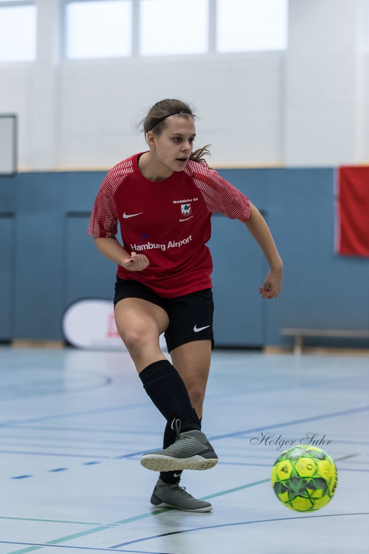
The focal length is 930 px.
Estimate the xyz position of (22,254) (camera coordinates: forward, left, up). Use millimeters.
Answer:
(17688, 3072, 419)

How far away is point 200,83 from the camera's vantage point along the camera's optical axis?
16.8 m

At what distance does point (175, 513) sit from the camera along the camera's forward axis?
12.3 feet

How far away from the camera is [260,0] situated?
1662cm

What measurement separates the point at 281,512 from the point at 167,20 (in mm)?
14467

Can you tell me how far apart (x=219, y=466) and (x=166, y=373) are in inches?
60.9

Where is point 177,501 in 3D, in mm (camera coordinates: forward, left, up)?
(3805, 28, -917)

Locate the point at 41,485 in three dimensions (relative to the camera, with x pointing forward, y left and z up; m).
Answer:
(4.33, 0.66, -0.97)

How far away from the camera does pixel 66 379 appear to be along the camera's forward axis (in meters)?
10.5

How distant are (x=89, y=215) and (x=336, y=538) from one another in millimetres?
14381

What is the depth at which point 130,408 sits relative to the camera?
7.69m

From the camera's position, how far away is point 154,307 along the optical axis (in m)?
3.77

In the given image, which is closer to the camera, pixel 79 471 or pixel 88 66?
pixel 79 471

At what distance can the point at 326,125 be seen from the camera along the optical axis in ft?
52.5

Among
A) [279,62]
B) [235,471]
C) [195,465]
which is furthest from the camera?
[279,62]

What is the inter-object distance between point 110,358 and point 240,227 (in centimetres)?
374

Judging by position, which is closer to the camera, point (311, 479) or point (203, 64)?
point (311, 479)

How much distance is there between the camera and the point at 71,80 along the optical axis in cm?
1753

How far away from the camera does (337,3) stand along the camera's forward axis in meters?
16.0

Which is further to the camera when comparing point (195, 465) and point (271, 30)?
point (271, 30)

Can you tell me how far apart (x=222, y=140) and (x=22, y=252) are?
4343 millimetres

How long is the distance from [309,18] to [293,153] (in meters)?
2.34

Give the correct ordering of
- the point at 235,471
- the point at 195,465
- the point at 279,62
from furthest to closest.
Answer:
the point at 279,62, the point at 235,471, the point at 195,465
